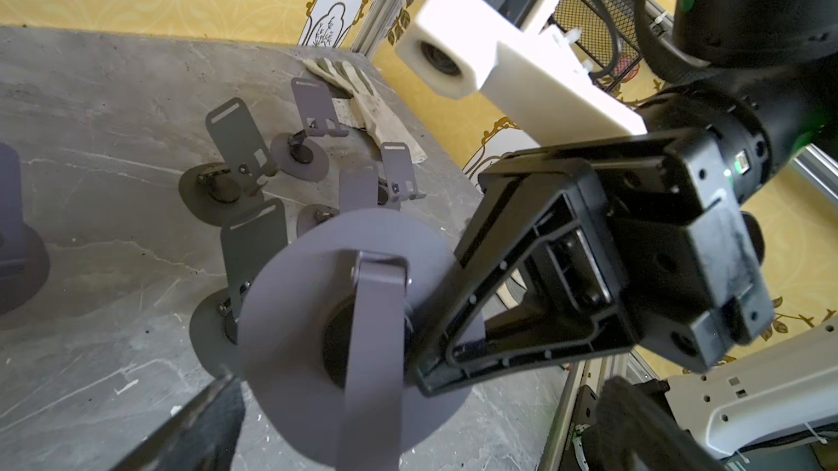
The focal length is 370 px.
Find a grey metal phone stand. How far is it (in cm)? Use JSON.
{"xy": [219, 188], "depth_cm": 40.6}
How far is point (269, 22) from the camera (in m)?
0.651
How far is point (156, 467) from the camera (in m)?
0.069
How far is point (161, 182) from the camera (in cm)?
37.8
